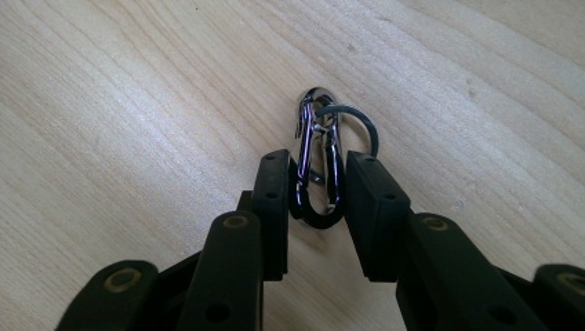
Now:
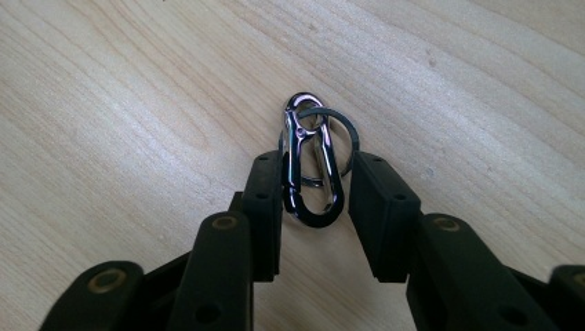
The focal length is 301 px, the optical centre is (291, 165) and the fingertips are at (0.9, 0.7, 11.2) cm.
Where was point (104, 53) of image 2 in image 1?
[131, 61]
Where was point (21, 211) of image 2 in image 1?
[38, 219]
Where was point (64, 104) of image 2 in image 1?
[86, 110]
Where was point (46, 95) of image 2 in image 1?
[68, 101]
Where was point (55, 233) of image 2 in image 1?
[73, 243]
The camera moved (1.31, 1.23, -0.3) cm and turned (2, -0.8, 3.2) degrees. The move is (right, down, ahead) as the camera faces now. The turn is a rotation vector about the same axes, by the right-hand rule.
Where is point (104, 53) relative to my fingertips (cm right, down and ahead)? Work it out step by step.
In image 1: (131, 61)
Lens distortion: small
With the camera's turn undone = (131, 61) rotated by (-2, 0.8, -3.2) degrees = (133, 82)
Disparity in x = 133 - 104 = 29 px
Pixels from centre = 133 - 291 = -158 px
Depth = (focal length × move right - pixels from centre × move ahead) / disparity = (301 × 1.31 - (-158) × (-0.3)) / 29 = (394.31 - 47.4) / 29 = 346.91 / 29 = 12.0 cm
Right of the camera = (x - centre x) × depth / focal length = (104 - 291) × 12.0 / 301 = -7.5 cm
Down from the camera = (y - centre y) × depth / focal length = (53 - 165) × 12.0 / 301 = -4.5 cm
From the fingertips = (right, down, depth) - fingertips = (-7.5, -4.5, 12.0) - (0.9, 0.7, 11.2) = (-8.4, -5.2, 0.8) cm
Would closing now pinch that exact spot? no
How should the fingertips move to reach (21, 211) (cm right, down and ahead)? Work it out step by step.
In image 1: (38, 219)
Lens distortion: small
With the camera's turn undone = (38, 219) rotated by (-2, 0.8, -3.2) degrees = (47, 243)
Disparity in y = 243 - 211 = 32 px
Pixels from centre = 243 - 165 = 78 px
Depth = (focal length × move down - pixels from centre × move ahead) / disparity = (301 × 1.23 - 78 × (-0.3)) / 32 = (370.23 - (-23.4)) / 32 = 393.63 / 32 = 12.3 cm
Right of the camera ≈ -11.2 cm
Down from the camera ≈ 1.9 cm
From the fingertips = (right, down, depth) - fingertips = (-11.2, 1.9, 12.3) - (0.9, 0.7, 11.2) = (-12.1, 1.2, 1.1) cm
Would closing now pinch that exact spot? no
